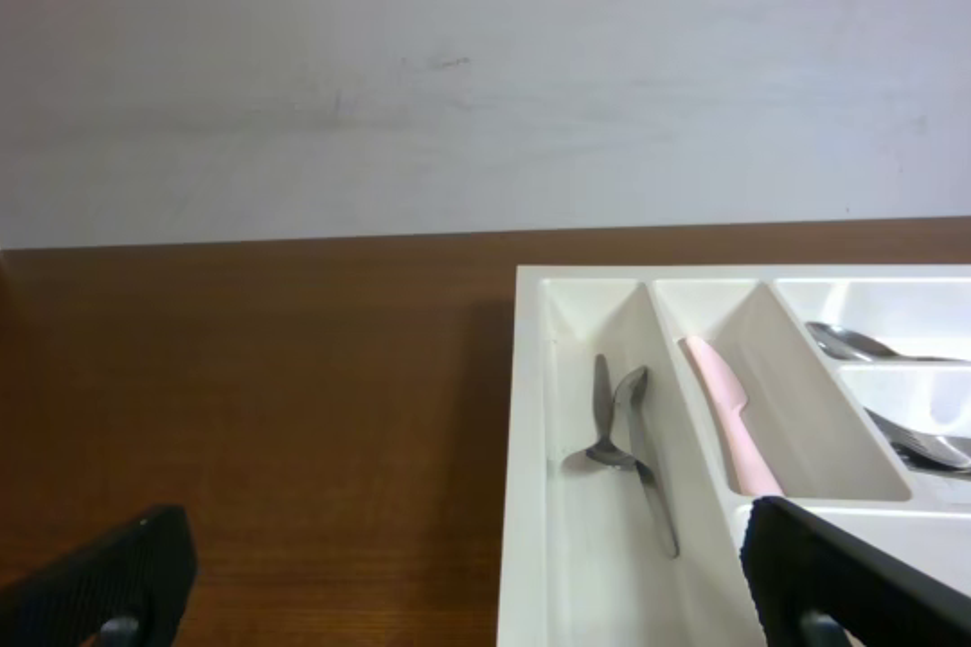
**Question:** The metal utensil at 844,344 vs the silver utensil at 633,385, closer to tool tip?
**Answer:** the silver utensil

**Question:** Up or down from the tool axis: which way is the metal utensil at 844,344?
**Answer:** down

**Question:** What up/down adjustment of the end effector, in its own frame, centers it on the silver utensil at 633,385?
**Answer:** 12.7 cm down

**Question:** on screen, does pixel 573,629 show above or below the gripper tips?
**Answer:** below

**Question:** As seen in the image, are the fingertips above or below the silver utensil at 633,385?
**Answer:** below

